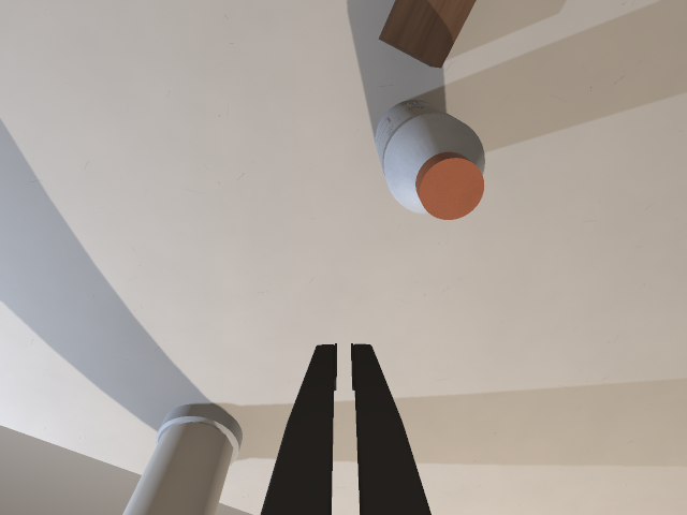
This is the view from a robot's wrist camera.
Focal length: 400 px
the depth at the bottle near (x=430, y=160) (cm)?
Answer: Around 19.1 cm.
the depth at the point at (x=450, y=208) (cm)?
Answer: Around 19.2 cm.
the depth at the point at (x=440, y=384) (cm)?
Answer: Around 42.0 cm.
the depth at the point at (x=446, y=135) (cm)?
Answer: Around 20.4 cm.
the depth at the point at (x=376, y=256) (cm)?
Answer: Around 35.5 cm.
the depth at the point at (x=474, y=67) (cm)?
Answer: Around 28.7 cm.
